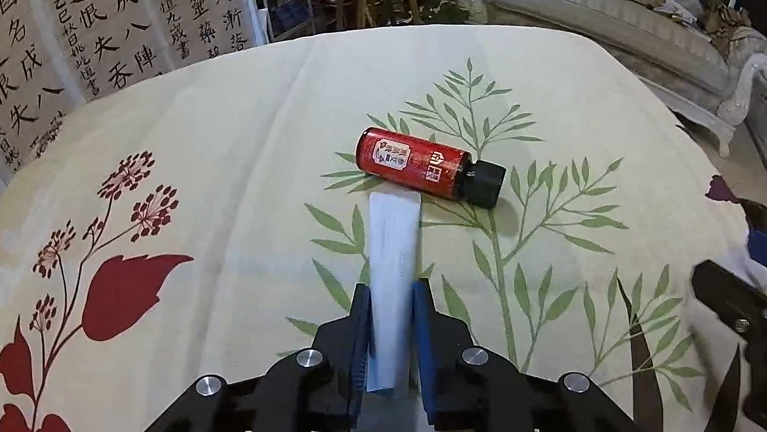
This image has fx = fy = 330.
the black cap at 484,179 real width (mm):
16
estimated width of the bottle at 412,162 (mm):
23
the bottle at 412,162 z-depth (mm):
152
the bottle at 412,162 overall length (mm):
71
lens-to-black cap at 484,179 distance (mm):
145
